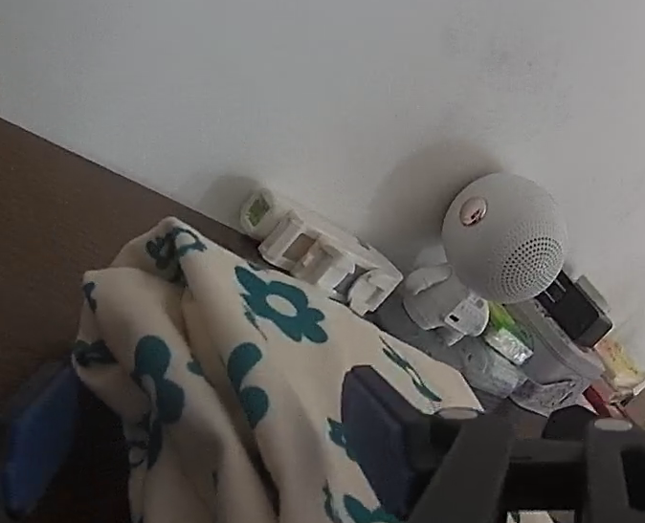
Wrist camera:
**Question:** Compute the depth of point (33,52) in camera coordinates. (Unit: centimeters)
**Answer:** Point (33,52) has a depth from the camera of 29.7 cm.

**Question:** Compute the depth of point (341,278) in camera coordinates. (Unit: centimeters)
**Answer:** Point (341,278) has a depth from the camera of 41.3 cm.

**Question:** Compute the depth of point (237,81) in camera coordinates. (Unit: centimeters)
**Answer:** Point (237,81) has a depth from the camera of 35.6 cm.

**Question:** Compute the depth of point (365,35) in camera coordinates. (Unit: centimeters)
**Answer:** Point (365,35) has a depth from the camera of 37.1 cm.

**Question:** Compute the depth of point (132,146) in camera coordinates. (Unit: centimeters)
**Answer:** Point (132,146) has a depth from the camera of 35.1 cm.

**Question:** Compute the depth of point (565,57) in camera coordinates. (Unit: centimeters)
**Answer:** Point (565,57) has a depth from the camera of 44.5 cm.

